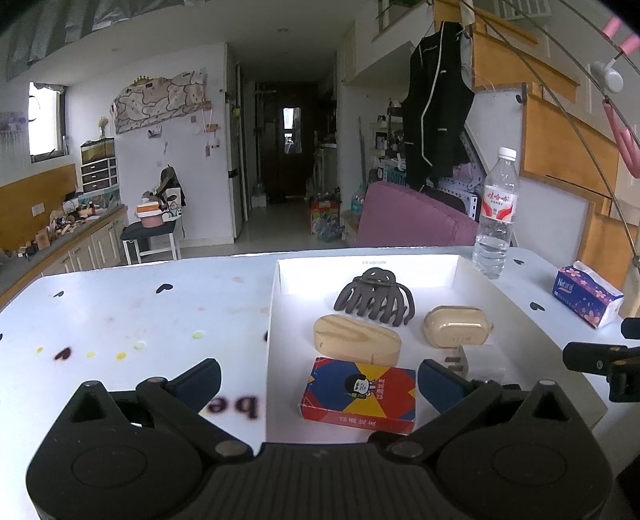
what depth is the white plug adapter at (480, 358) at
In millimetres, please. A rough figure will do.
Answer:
245
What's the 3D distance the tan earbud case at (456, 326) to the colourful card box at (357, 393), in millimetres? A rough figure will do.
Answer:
129
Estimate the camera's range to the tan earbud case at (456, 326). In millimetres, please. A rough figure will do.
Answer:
279
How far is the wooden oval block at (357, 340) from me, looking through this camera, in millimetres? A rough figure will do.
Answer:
282
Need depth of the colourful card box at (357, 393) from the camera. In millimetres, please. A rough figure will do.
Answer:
227
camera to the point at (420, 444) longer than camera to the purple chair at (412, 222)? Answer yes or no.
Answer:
No
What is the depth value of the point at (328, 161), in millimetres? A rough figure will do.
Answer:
3284
